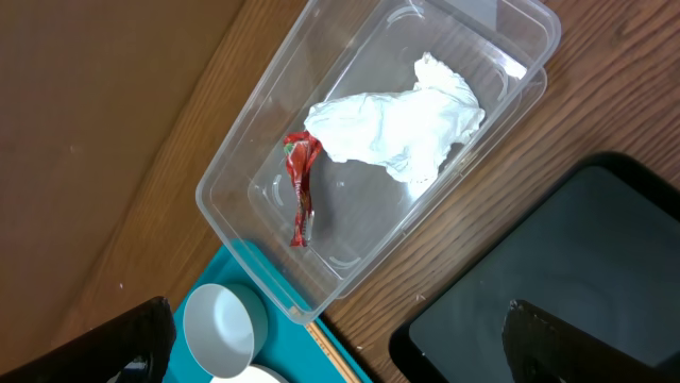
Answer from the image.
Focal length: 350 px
Scanning the image from left to right, would you reach the red wrapper located at (303, 148) after or before the gripper?
A: after B: before
Answer: B
Should an alarm that triggers when the red wrapper located at (303, 148) is right of the gripper in the camera view stay silent?
A: yes B: no
Answer: A
